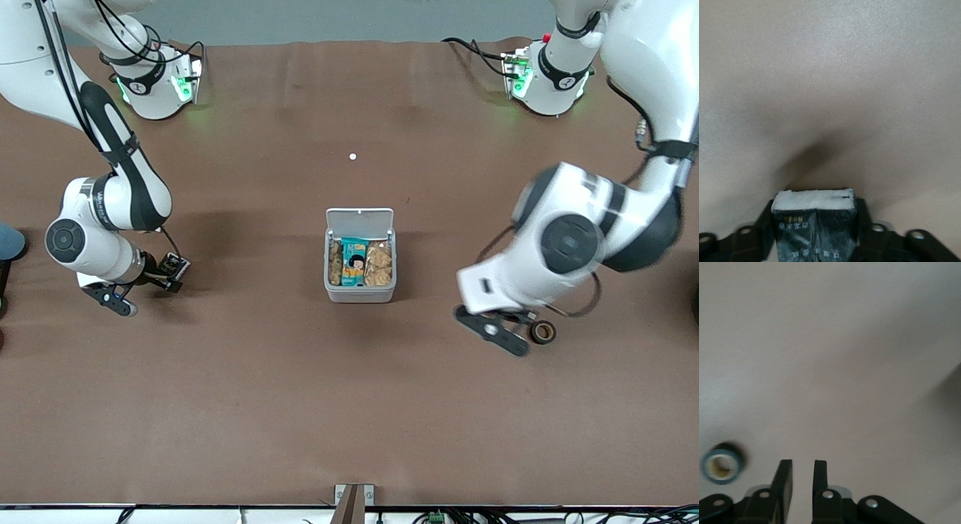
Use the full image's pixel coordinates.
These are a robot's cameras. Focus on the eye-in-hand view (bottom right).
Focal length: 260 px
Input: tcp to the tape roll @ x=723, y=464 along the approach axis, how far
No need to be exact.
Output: roughly 18cm
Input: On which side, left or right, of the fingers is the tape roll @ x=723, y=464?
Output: left
